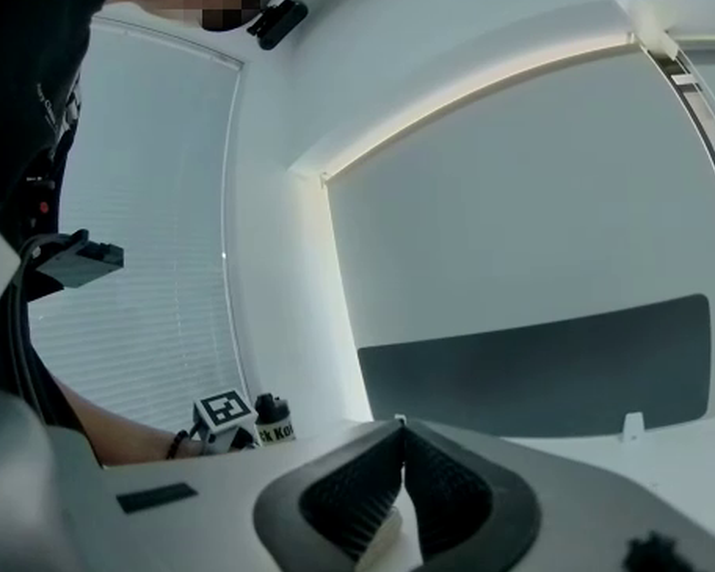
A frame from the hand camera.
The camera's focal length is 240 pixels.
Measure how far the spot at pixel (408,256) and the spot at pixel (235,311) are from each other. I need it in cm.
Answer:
They're about 56.7 cm apart.
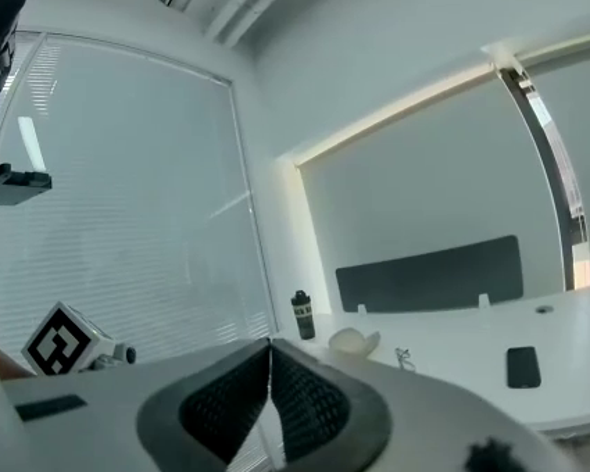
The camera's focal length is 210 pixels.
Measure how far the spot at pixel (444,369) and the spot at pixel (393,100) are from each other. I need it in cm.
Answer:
They're about 113.9 cm apart.
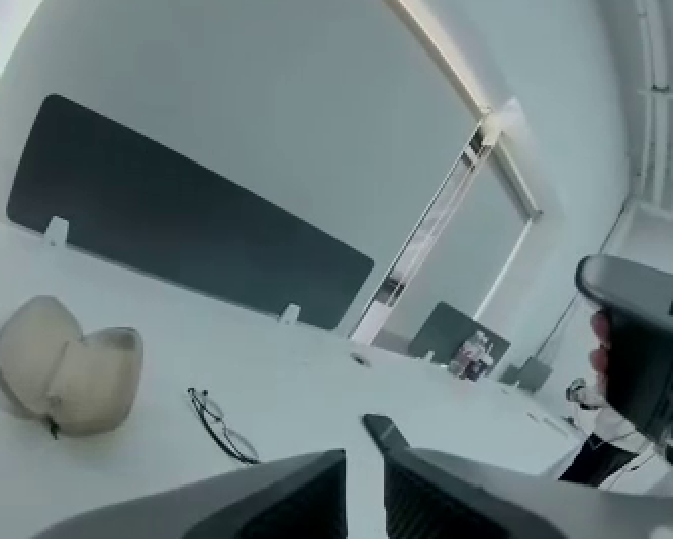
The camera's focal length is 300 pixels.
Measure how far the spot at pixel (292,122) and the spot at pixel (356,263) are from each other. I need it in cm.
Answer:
They're about 40.9 cm apart.
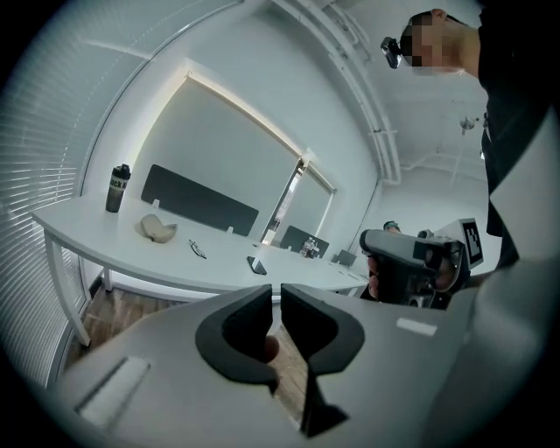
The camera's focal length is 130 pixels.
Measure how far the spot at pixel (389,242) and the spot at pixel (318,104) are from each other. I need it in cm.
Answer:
They're about 163.0 cm apart.
